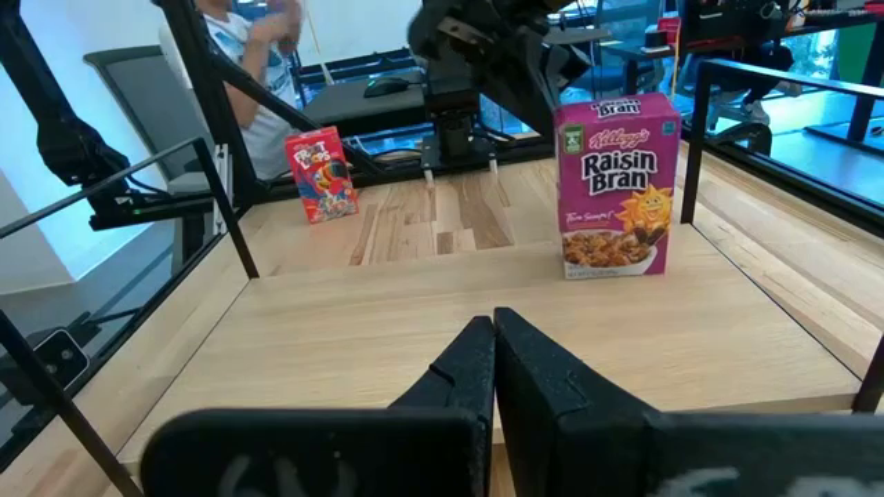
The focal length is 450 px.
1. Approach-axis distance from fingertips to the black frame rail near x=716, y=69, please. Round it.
~25 cm
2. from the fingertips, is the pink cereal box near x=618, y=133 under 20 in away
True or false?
True
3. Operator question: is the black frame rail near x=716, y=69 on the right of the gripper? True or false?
True
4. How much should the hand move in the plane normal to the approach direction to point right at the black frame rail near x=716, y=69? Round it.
Right by 18 cm, up by 7 cm
